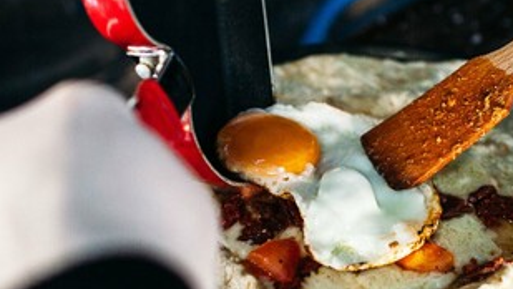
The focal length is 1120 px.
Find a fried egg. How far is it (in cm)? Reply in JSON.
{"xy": [329, 183], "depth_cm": 65.0}
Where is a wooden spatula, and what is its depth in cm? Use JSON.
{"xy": [488, 82], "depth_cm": 66.9}
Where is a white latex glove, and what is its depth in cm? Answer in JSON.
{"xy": [67, 205], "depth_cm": 44.3}
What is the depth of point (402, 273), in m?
0.64
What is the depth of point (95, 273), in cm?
43.7
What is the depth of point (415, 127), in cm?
66.0
